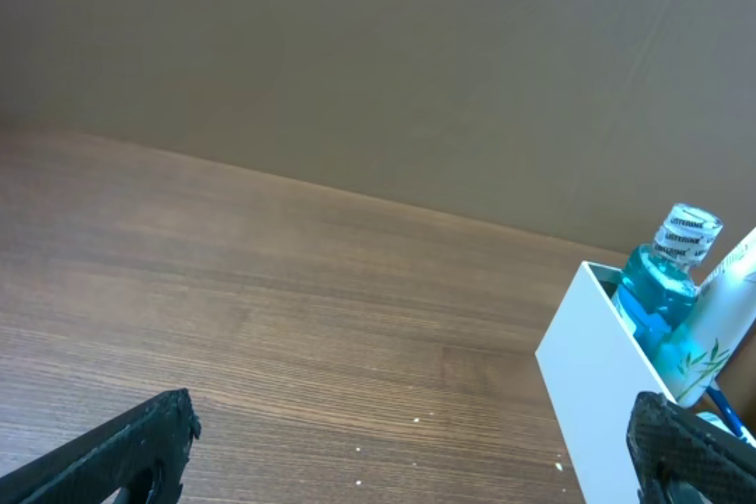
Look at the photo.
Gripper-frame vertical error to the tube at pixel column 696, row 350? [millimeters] down: 128
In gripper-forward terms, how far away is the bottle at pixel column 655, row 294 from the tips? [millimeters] 194
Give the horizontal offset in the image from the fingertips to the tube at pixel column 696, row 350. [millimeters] right: 199
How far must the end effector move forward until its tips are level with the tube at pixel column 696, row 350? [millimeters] 183
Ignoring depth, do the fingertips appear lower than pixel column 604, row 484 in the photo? no
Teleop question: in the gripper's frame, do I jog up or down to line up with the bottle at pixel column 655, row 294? down
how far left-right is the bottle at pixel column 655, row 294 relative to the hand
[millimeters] right: 166
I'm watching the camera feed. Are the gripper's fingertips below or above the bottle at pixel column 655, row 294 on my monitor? below
